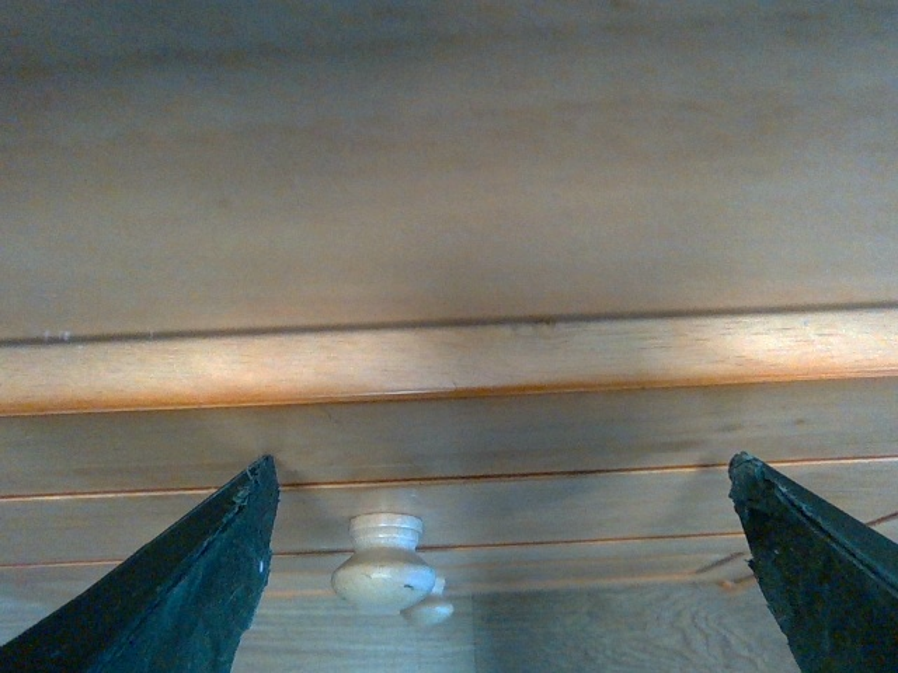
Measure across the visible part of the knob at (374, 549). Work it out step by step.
True size ≈ 2.3 cm
Opposite edges: (362, 515), (398, 611)
Size in pixels = √((398 - 362)² + (611 - 515)²) = 103 px
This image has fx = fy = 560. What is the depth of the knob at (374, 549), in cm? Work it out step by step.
Distance from the camera = focal length · true size / size in pixels = 560 · 2.3 / 103 = 12.5 cm
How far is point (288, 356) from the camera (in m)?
0.077
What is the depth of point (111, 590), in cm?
6.6
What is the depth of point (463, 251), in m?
0.065
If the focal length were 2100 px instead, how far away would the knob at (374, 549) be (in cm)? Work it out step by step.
Distance from the camera = focal length · true size / size in pixels = 2100 · 2.3 / 103 = 46.9 cm
